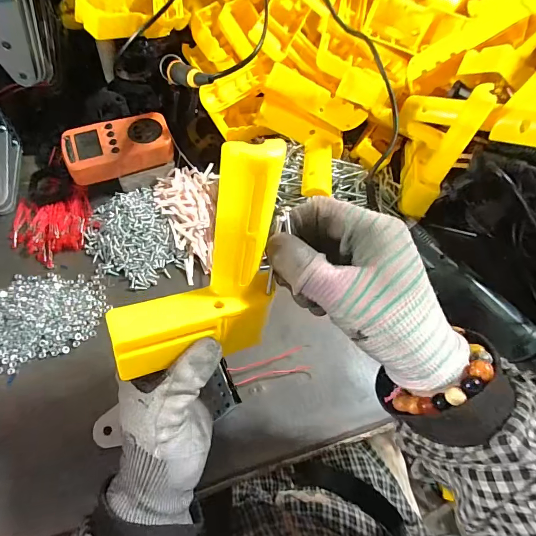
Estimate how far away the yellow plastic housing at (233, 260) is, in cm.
22.3
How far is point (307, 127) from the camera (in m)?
0.359
